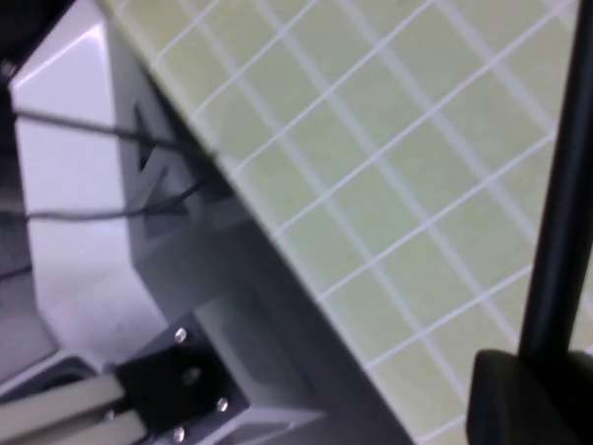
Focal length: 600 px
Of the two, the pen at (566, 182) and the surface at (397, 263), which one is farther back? It would be the surface at (397, 263).
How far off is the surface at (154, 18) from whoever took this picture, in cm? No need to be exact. About 41 centimeters.
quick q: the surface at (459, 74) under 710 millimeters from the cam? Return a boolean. True
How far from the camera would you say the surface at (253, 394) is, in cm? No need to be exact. That's 39 centimeters.
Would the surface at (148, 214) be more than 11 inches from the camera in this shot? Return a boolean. True
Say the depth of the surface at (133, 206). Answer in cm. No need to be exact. The surface at (133, 206) sits about 56 centimeters away.
